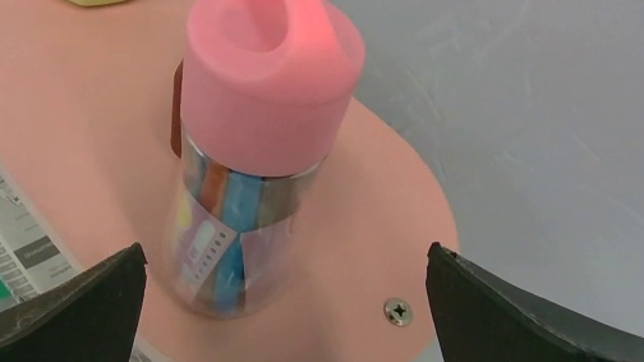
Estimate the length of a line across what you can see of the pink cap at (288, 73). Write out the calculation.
Actual span ≈ 3.8 cm
Opposite edges: (188, 34), (350, 98)
Span in the image = √((350 − 188)² + (98 − 34)²) = 174 px
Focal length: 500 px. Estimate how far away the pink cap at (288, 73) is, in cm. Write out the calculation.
Distance from the camera = focal length × actual span ÷ span in the image = 500 × 3.8 ÷ 174 = 10.9 cm
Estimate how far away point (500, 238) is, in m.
0.354
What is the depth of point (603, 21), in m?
0.261
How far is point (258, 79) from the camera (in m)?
0.101
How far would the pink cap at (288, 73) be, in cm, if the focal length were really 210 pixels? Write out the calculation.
Distance from the camera = focal length × actual span ÷ span in the image = 210 × 3.8 ÷ 174 = 4.6 cm
